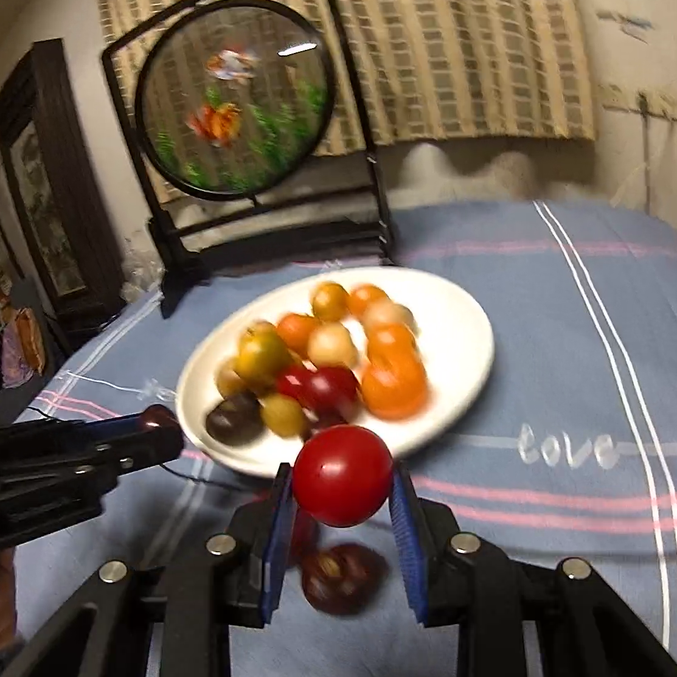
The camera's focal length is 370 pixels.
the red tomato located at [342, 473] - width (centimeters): 3
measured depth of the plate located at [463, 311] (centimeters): 29
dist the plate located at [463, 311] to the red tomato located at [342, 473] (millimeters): 231
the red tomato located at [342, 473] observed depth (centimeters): 10
